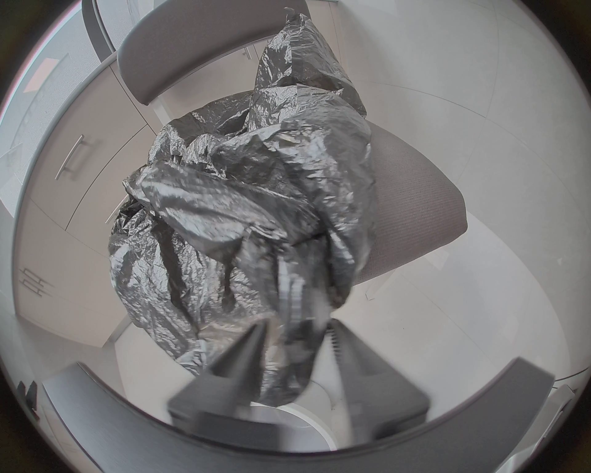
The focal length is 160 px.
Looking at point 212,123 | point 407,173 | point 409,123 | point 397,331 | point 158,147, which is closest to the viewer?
point 407,173

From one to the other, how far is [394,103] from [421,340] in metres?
0.88

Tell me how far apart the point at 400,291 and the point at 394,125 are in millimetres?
690

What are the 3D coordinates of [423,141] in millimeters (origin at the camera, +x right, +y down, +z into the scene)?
(543, -401, 497)

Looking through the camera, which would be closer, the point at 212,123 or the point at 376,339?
the point at 212,123

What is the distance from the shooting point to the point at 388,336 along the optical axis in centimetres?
38.8

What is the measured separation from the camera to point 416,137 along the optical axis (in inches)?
20.00

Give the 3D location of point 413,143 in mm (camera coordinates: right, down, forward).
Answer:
(523, -412, 537)

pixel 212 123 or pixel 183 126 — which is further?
pixel 212 123

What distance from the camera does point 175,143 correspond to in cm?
16.3

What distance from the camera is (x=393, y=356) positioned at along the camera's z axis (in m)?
0.35

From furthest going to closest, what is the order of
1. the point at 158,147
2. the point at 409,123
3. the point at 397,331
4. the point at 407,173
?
1. the point at 409,123
2. the point at 397,331
3. the point at 158,147
4. the point at 407,173

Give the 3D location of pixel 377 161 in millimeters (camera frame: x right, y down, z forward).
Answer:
(75, -69, 127)

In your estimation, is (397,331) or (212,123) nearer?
(212,123)

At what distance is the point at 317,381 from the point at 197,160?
573mm

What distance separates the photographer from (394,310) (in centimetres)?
42.1

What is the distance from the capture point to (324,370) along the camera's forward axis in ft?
1.25

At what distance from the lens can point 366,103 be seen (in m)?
0.57

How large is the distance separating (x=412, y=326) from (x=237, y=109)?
69.7 cm

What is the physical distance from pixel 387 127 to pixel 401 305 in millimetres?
744

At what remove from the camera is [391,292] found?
17.82 inches

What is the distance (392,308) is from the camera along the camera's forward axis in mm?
425

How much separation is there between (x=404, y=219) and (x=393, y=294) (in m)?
0.47
